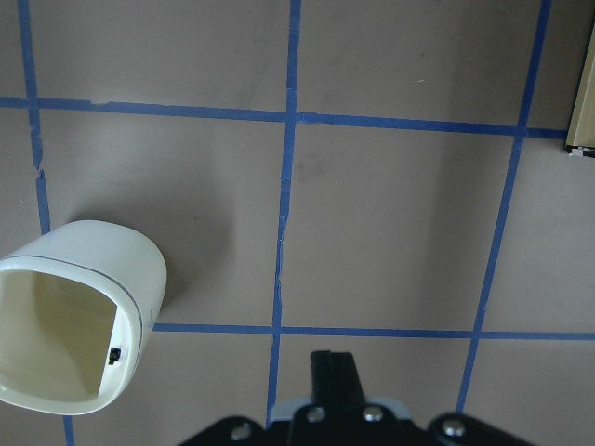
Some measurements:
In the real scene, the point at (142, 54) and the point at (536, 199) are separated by 426 mm, point to point.
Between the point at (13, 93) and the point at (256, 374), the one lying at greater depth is the point at (256, 374).
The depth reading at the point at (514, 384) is 538 mm.
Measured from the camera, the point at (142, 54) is 395 mm away.
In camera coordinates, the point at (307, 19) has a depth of 394 mm.
